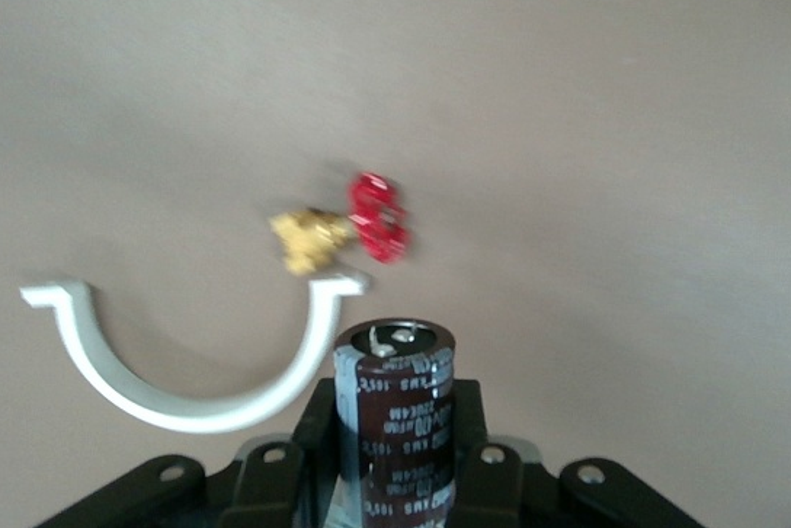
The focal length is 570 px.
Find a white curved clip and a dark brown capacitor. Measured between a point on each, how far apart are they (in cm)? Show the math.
White curved clip: pixel (195, 413), depth ≈ 34.6 cm
Dark brown capacitor: pixel (396, 422), depth ≈ 12.9 cm
Offset in the image plane ≈ 15.7 cm
Depth offset = 34.6 - 12.9 = 21.7 cm
Straight-line distance = √(offset in the image plane² + depth offset²) = √(15.7² + 21.7²) = 26.8 cm
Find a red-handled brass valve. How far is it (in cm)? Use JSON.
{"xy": [348, 226], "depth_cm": 32.1}
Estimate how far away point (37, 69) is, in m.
0.333
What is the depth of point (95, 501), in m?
0.101
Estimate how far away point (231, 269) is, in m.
0.350
